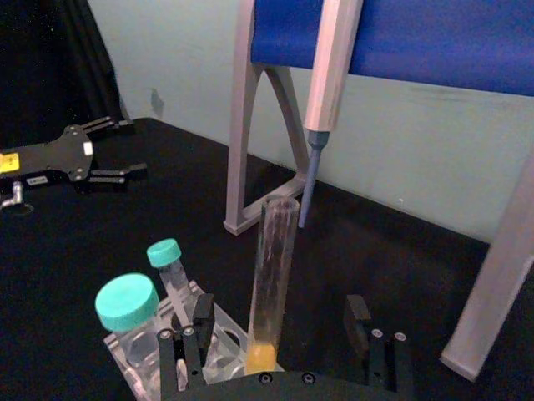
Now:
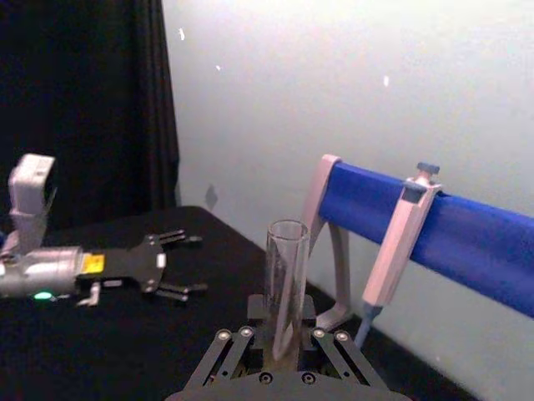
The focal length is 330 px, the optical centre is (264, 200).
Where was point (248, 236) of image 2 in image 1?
[202, 133]
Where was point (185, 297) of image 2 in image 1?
[122, 179]
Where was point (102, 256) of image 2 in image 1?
[15, 154]
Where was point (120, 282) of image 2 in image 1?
[46, 178]
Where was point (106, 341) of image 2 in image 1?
[61, 250]
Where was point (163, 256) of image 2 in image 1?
[89, 143]
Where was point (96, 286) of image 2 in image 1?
[17, 185]
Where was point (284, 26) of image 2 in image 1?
out of view
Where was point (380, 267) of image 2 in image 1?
[318, 85]
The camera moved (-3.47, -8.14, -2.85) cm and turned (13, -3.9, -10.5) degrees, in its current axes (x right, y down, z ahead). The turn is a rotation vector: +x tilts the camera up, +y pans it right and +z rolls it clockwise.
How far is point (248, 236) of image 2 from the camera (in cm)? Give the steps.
Match in image 1: (202, 133)
Lens distortion: small
Corrected for the turn = (202, 133) rotated by (-13, 3.9, 10.5) degrees = (232, 201)
Shift in y = 201 - 236 = -35 px
Pixels from centre = 201 - 200 = 1 px
Depth = (focal length * move down - pixels from centre * move ahead) / shift = (330 * (-8.14) - 1 * (-2.85)) / (-35) = (-2686.2 - (-2.85)) / (-35) = -2683.35 / (-35) = 76.7 cm
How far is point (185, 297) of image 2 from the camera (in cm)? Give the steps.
Match in image 1: (122, 179)
Lens distortion: small
Corrected for the turn = (122, 179) rotated by (-13, 3.9, 10.5) degrees = (147, 230)
Shift in y = 230 - 297 = -67 px
Pixels from centre = 230 - 200 = 30 px
Depth = (focal length * move down - pixels from centre * move ahead) / shift = (330 * (-8.14) - 30 * (-2.85)) / (-67) = (-2686.2 - (-85.5)) / (-67) = -2600.7 / (-67) = 38.8 cm
